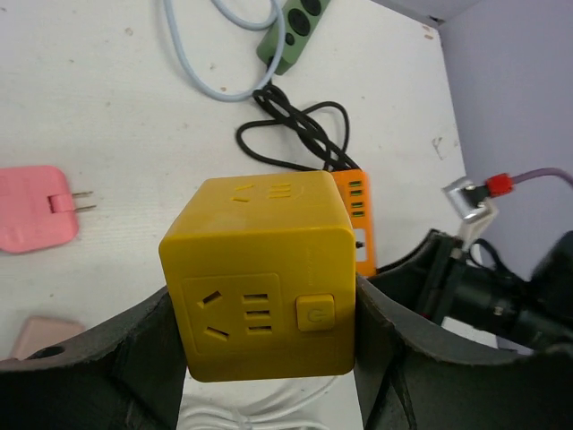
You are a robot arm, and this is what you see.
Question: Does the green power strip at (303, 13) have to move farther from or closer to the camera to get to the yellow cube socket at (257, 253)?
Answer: closer

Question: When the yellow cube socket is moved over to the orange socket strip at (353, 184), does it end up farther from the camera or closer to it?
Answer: farther

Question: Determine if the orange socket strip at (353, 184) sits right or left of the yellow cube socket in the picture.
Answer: right

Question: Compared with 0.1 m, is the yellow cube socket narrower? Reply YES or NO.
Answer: YES.

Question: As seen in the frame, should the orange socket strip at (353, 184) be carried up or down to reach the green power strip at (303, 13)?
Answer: up

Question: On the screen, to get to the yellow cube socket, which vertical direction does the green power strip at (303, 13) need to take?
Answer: down

